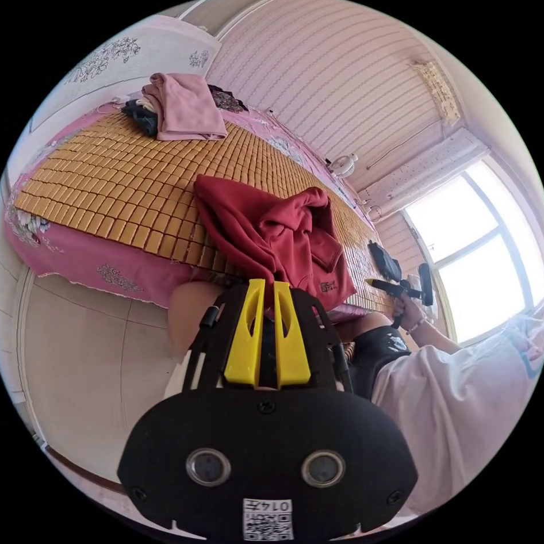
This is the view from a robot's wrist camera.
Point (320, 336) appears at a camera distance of 3.0 inches.
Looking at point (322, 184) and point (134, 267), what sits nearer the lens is point (134, 267).
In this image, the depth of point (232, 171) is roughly 16.5 inches.
